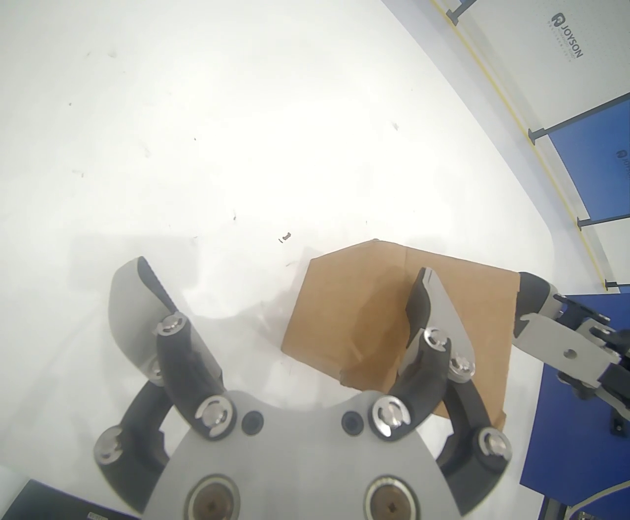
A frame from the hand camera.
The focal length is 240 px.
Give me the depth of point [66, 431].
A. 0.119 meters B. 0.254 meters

A.

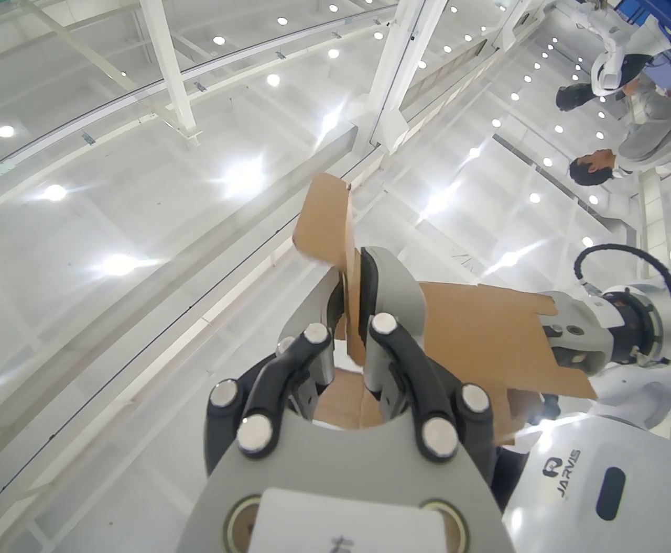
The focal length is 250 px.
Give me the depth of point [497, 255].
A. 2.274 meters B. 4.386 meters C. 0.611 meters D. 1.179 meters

B.

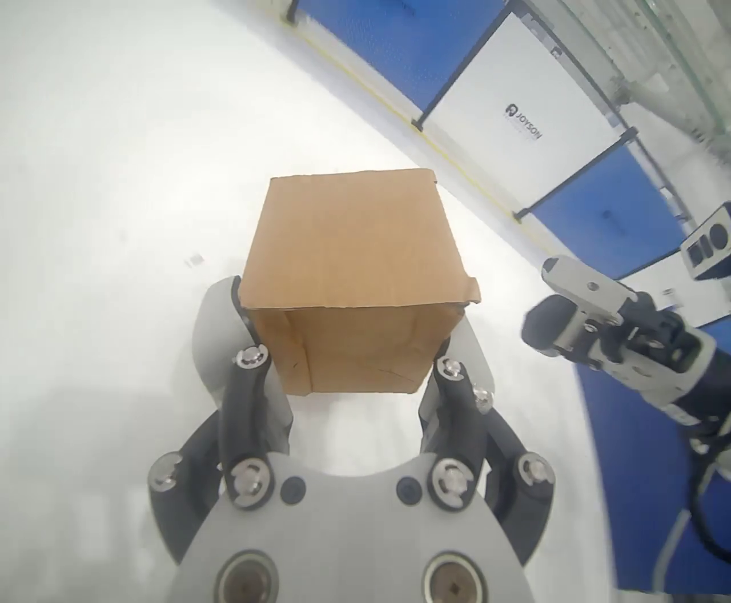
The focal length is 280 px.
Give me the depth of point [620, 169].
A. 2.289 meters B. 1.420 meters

A.

